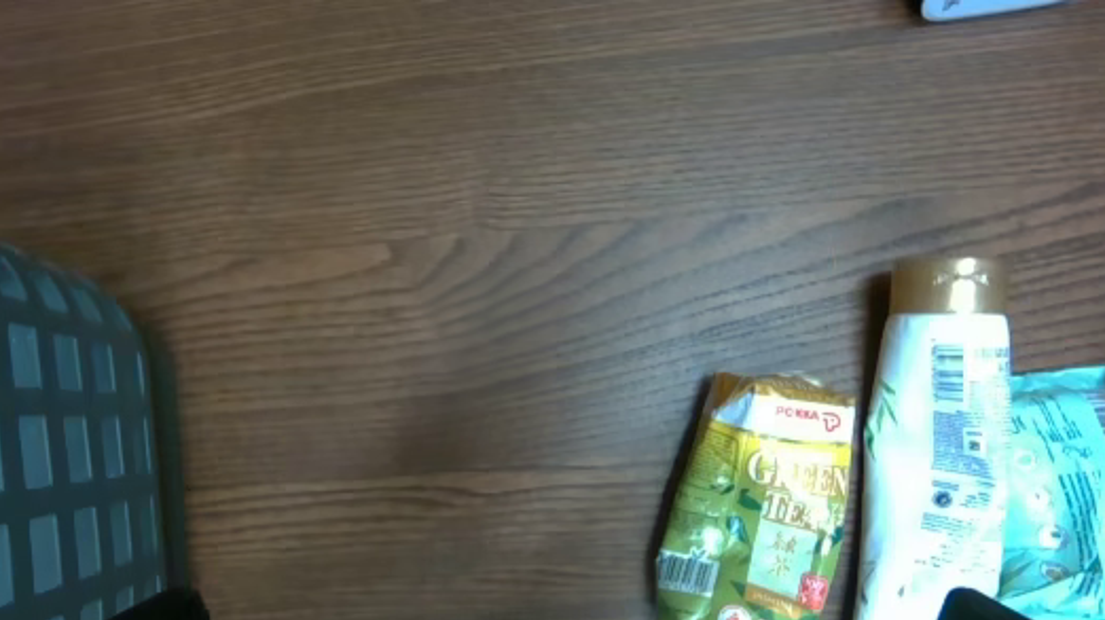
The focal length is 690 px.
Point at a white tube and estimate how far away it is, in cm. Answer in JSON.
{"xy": [934, 475], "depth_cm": 31.0}
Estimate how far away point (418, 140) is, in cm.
36.7
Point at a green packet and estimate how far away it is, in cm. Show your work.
Pixel: (748, 559)
Edge pixels: (675, 495), (840, 543)
Apparent size = √((840 − 675)² + (543 − 495)²) = 172 px
Physical size ≈ 7.5 cm
Distance = focal length × physical size ÷ apparent size = 690 × 7.5 ÷ 172 = 30.1 cm
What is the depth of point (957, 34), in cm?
35.4
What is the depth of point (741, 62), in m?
0.36
